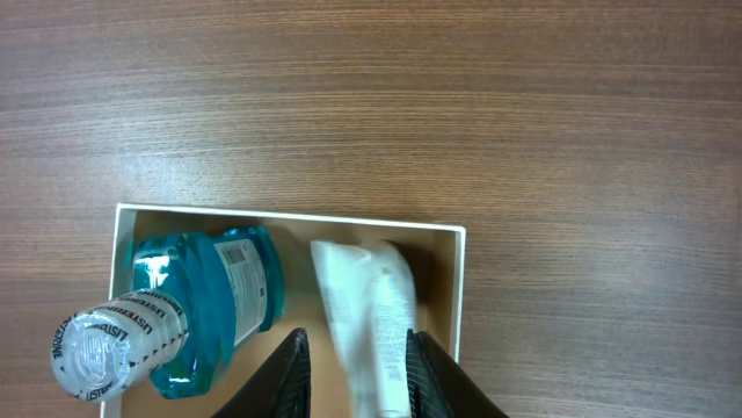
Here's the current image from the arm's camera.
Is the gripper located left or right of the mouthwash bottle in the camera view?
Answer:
right
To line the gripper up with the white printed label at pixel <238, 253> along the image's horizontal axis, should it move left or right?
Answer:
left
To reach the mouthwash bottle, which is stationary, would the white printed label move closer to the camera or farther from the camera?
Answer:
closer
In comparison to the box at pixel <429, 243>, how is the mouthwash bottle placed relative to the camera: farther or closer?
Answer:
closer
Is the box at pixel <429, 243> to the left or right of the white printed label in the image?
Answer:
right
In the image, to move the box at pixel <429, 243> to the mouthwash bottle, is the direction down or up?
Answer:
down
